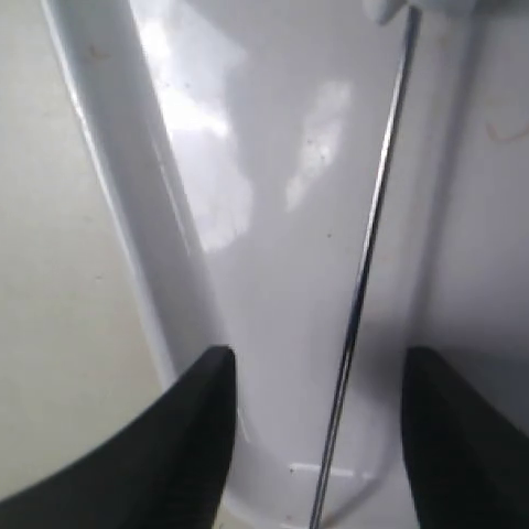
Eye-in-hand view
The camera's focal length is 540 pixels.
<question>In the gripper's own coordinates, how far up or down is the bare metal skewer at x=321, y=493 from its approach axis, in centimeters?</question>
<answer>Down by 4.1 cm.</answer>
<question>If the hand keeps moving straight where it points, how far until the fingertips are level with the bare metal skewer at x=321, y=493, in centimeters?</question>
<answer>Approx. 1.1 cm.</answer>
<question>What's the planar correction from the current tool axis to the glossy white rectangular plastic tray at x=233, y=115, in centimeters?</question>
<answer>Left by 2.1 cm, up by 5.5 cm.</answer>
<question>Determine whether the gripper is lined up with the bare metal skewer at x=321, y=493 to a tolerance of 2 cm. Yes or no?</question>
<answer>No.</answer>
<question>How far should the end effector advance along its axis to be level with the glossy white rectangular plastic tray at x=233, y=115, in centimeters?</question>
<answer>Approx. 3.1 cm.</answer>
